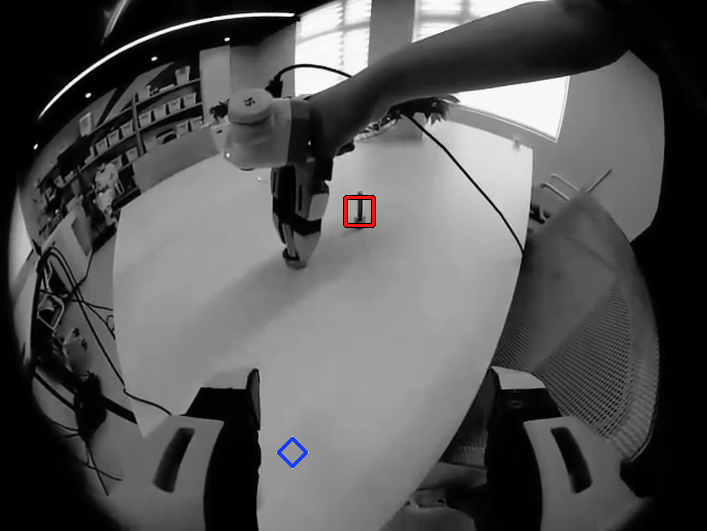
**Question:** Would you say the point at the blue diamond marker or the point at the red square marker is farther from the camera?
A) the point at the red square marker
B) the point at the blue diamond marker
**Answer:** A) the point at the red square marker

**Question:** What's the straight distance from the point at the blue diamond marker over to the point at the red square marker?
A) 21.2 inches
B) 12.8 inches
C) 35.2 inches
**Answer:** B) 12.8 inches

